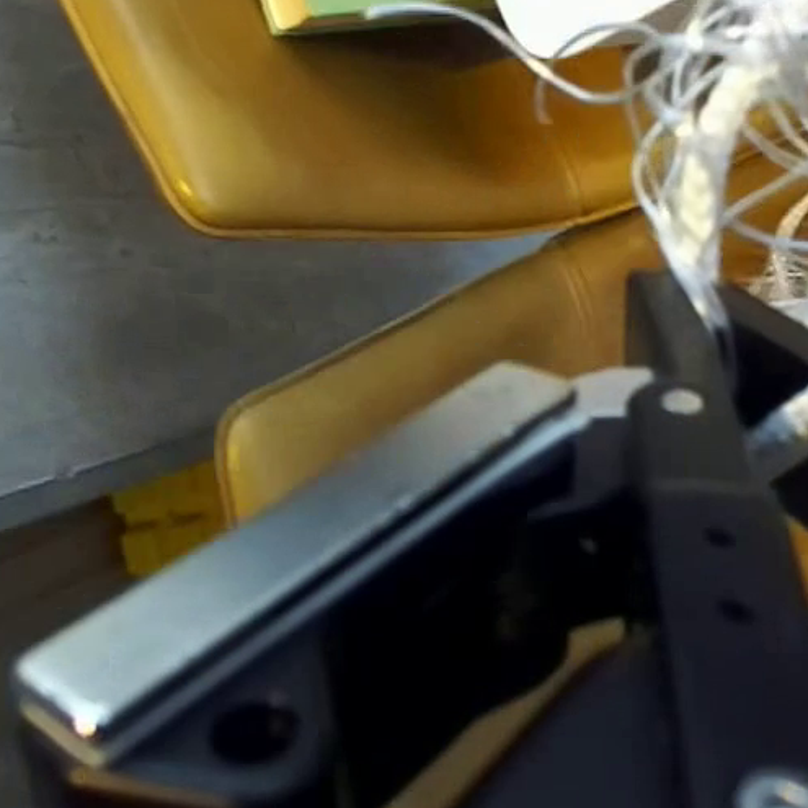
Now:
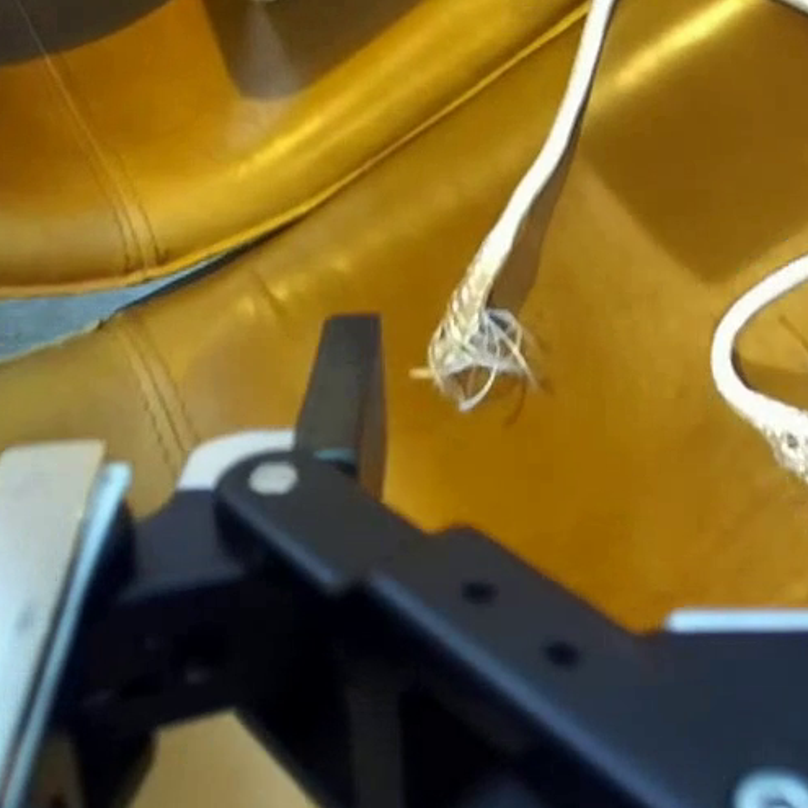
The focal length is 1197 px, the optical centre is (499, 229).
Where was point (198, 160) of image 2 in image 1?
[613, 146]
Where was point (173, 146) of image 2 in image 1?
[596, 134]
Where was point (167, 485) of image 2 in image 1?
[583, 356]
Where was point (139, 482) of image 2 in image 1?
[569, 354]
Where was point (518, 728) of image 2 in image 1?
on the gripper
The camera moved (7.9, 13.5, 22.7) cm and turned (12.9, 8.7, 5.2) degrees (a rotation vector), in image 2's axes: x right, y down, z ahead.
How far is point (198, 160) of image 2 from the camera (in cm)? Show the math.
Match in image 1: (613, 146)
Lens distortion: small
With the camera's turn undone = (613, 146) rotated by (-12.9, -8.7, -5.2) degrees = (435, 415)
Shift in y = 415 - 160 = 255 px
Pixels from centre = 415 - 229 = 186 px
Depth = (focal length * move down - pixels from centre * move ahead) / shift = (1197 * 13.5 - 186 * 22.7) / 255 = (16159.5 - 4222.2) / 255 = 11937.3 / 255 = 46.8 cm
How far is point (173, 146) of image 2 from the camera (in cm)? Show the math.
Match in image 1: (596, 134)
Lens distortion: small
With the camera's turn undone = (596, 134) rotated by (-12.9, -8.7, -5.2) degrees = (417, 405)
Shift in y = 405 - 146 = 259 px
Pixels from centre = 405 - 229 = 176 px
Depth = (focal length * move down - pixels from centre * move ahead) / shift = (1197 * 13.5 - 176 * 22.7) / 259 = (16159.5 - 3995.2) / 259 = 12164.3 / 259 = 47.0 cm
